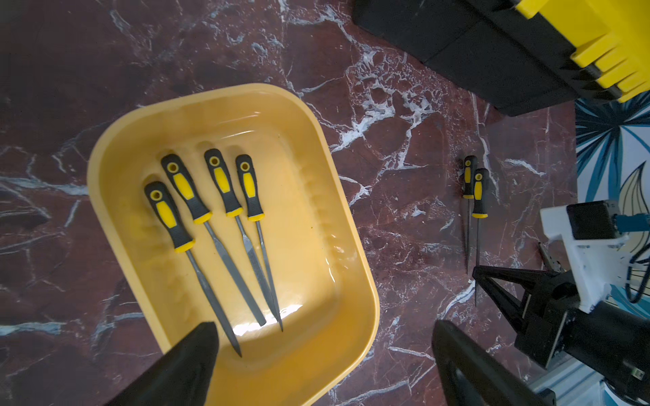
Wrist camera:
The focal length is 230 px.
The tray at pixel x=254, y=119 on the left side of the tool? Answer yes or no.
yes

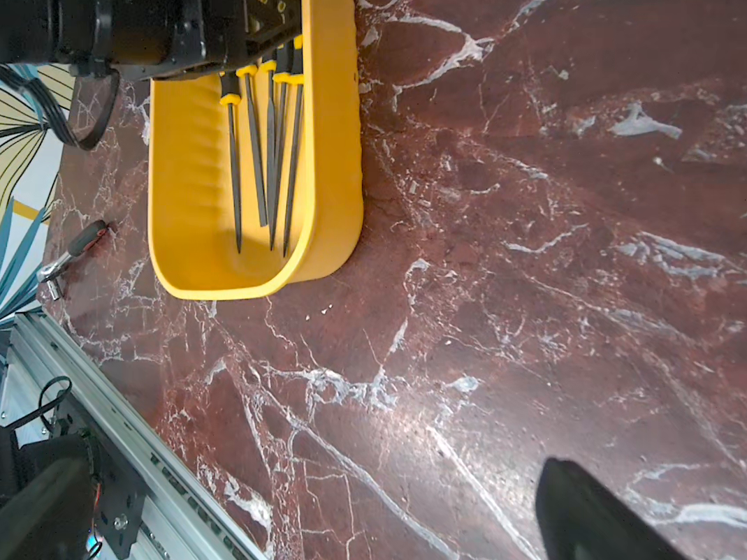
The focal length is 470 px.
The yellow tray at pixel x=199, y=267 on the left side of the tool? Answer yes or no.
yes

